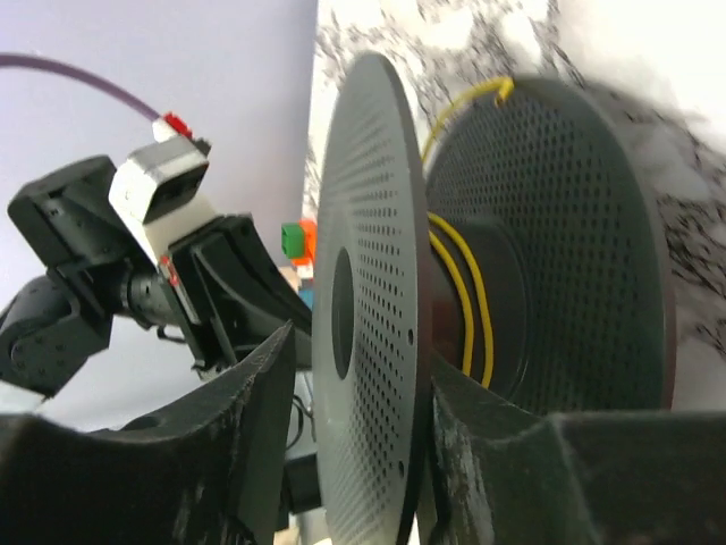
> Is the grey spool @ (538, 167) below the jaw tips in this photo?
No.
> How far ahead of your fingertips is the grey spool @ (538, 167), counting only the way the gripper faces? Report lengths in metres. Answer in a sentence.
The remaining forward travel before the fingers are even with the grey spool @ (538, 167) is 0.054 m.
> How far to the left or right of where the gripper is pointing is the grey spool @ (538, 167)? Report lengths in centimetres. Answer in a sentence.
Compared with the fingertips, the grey spool @ (538, 167) sits off to the side by 7.0 cm to the right.
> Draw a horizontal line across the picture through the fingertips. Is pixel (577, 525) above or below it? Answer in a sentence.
In the picture, pixel (577, 525) is below the fingertips.
